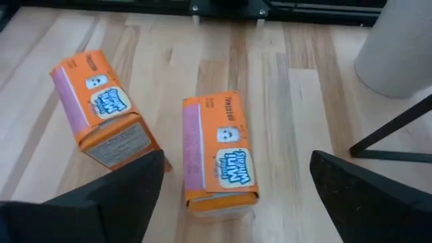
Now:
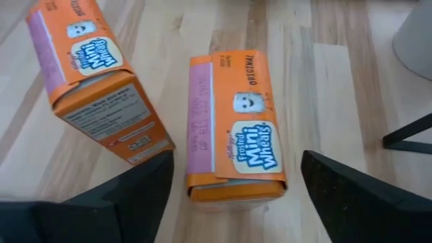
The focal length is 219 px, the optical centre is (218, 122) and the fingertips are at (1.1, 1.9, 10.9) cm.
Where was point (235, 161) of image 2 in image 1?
[220, 179]
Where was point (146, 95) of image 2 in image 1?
[148, 128]
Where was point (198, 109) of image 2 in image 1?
[190, 141]
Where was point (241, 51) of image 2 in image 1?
[222, 94]
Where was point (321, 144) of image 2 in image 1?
[298, 156]
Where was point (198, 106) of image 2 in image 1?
[191, 139]
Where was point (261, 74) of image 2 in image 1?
[237, 112]
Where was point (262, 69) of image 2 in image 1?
[238, 108]
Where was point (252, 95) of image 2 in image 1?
[231, 128]
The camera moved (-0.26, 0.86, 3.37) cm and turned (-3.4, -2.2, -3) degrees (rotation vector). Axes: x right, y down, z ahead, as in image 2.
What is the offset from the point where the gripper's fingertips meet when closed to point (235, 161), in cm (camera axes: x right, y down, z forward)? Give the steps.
Same point in image 1: (220, 179)
Lens distortion: small
Corrected for the turn = (220, 179) rotated by (3.4, 2.2, 3) degrees = (226, 166)
Parallax in x = 226 - 235 = -9 px, too small to triangulate
Estimated depth ≈ 8.5 cm
Right of the camera = (x - centre x) × depth / focal length = (235 - 218) × 8.5 / 219 = 0.7 cm
Down from the camera = (y - centre y) × depth / focal length = (161 - 122) × 8.5 / 219 = 1.5 cm
Offset = (right, down, depth) - fingertips = (0.7, 1.5, 8.5) - (1.1, 1.9, 10.9) = (-0.4, -0.4, -2.4) cm
Between the fingers? maybe
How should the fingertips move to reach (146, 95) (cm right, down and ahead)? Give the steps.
Same point in image 1: (148, 128)
Lens distortion: small
Corrected for the turn = (148, 128) rotated by (3.4, 2.2, 3) degrees = (157, 112)
Parallax in y = 112 - 95 = 17 px
Pixels from centre = 112 - 122 = -10 px
Depth = (focal length × move down - pixels from centre × move ahead) / parallax = (219 × 0.86 - (-10) × 3.37) / 17 = (188.34 - (-33.7)) / 17 = 222.04 / 17 = 13.1 cm
Right of the camera = (x - centre x) × depth / focal length = (146 - 218) × 13.1 / 219 = -4.3 cm
Down from the camera = (y - centre y) × depth / focal length = (95 - 122) × 13.1 / 219 = -1.6 cm
Offset = (right, down, depth) - fingertips = (-4.3, -1.6, 13.1) - (1.1, 1.9, 10.9) = (-5.4, -3.5, 2.2) cm
Between the fingers? no
